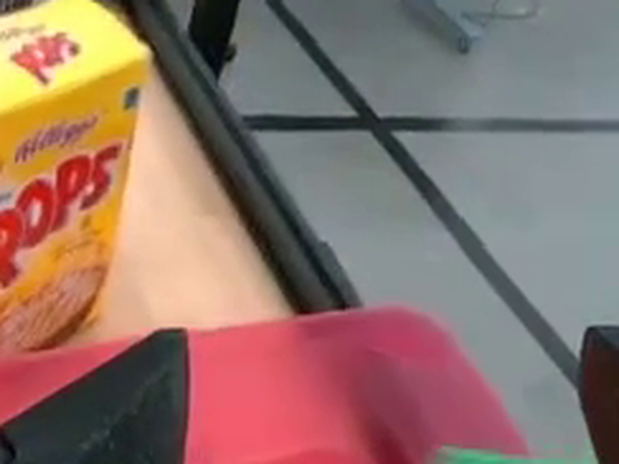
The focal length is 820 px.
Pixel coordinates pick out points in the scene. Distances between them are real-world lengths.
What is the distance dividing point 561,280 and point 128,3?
1.674 metres

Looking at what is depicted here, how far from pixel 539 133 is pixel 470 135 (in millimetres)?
295

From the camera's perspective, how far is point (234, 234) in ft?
1.300

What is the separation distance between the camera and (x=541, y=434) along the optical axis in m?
1.585

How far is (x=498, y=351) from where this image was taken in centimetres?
174.0

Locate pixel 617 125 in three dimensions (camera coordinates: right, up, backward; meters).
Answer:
(1.070, 0.371, -2.849)

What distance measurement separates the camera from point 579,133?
8.891 ft

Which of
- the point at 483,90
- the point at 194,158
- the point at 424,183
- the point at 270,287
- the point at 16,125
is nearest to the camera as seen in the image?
the point at 16,125

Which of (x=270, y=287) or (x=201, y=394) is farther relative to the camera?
(x=270, y=287)

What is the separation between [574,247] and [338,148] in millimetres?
673

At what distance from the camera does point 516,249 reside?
6.775ft

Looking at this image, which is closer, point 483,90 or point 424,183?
point 424,183

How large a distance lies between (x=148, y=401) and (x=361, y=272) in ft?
5.675

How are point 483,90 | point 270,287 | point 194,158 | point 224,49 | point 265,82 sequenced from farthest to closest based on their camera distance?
point 483,90, point 265,82, point 224,49, point 194,158, point 270,287

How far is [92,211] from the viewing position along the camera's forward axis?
28.2 cm

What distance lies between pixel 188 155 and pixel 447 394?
0.702ft

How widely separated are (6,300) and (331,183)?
179.1cm

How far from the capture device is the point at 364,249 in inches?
73.98

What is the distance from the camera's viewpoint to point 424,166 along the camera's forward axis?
2.257m

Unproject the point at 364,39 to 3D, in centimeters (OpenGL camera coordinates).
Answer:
(18.4, 65.7, -279.0)

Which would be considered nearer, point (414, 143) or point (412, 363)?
point (412, 363)

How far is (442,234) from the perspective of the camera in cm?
202.0

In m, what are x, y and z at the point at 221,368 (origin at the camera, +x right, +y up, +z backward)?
(-0.028, -0.043, -0.258)
